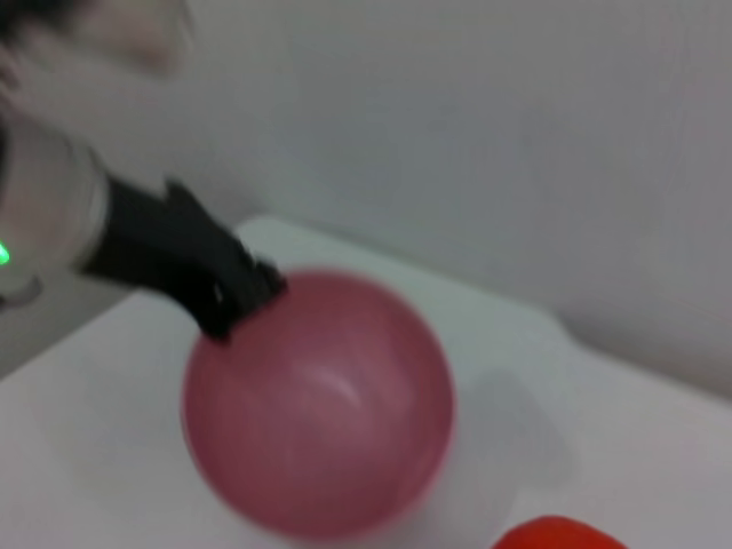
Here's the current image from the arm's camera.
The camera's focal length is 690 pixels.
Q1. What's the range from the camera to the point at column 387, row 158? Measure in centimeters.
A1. 56.4 centimeters

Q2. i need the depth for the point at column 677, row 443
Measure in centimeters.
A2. 40.4 centimeters

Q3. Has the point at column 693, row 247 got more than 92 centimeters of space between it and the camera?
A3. nope

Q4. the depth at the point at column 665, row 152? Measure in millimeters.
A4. 394 millimeters

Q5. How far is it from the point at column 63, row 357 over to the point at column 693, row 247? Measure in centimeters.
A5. 51.0 centimeters

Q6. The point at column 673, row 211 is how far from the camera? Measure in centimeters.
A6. 41.2 centimeters

